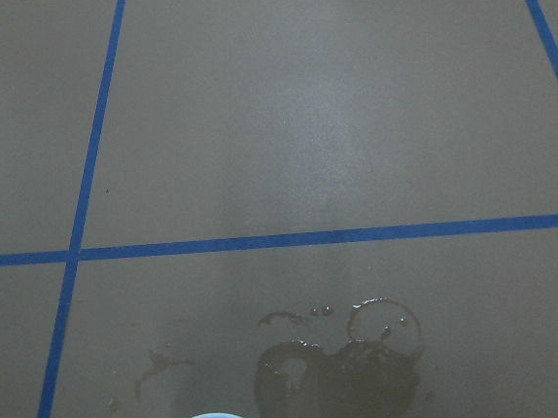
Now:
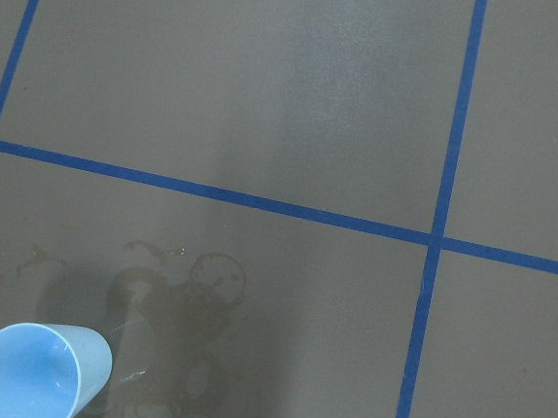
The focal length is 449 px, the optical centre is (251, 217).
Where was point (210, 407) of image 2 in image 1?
out of view
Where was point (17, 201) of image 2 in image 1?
[119, 308]
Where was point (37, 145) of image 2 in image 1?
[131, 242]
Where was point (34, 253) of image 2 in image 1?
[152, 362]
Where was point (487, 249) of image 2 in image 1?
out of view
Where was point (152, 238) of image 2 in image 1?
[288, 305]
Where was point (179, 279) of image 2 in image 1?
[336, 344]
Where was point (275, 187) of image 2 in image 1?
[408, 211]
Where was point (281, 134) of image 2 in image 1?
[391, 159]
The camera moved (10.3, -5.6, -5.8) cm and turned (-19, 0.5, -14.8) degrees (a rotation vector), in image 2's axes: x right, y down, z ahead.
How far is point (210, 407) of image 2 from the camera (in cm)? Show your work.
Same point in image 1: out of view, so can't triangulate
Depth ≈ 35.7 cm
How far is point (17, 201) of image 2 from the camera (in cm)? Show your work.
Same point in image 1: (119, 308)
Lens distortion: small
Without the rotation = (119, 308) rotated by (19, -0.5, 14.8) degrees = (115, 122)
Shift in x = 115 - 17 = 98 px
Pixels from centre = 115 - 251 = -136 px
Depth = (focal length * move right - pixels from centre * move ahead) / shift = (449 * 10.3 - (-136) * (-5.8)) / 98 = (4624.7 - 788.8) / 98 = 3835.9 / 98 = 39.1 cm
